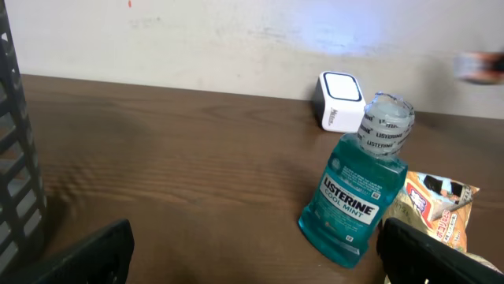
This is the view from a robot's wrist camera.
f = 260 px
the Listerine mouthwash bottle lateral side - right
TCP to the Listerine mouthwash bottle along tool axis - 11 centimetres
